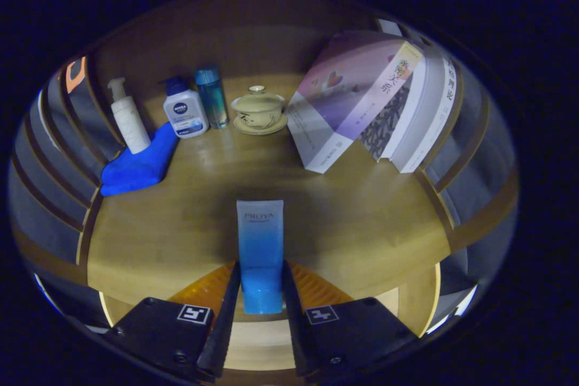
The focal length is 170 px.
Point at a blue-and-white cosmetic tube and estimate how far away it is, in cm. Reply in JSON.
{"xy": [260, 241], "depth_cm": 11.7}
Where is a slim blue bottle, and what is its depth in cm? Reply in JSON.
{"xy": [212, 96], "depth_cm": 21.7}
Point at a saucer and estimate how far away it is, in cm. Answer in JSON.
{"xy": [260, 131], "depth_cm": 23.3}
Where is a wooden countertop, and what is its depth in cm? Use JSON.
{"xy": [373, 225], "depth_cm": 14.9}
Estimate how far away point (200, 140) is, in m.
0.256
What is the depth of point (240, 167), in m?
0.210
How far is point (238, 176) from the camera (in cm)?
20.0
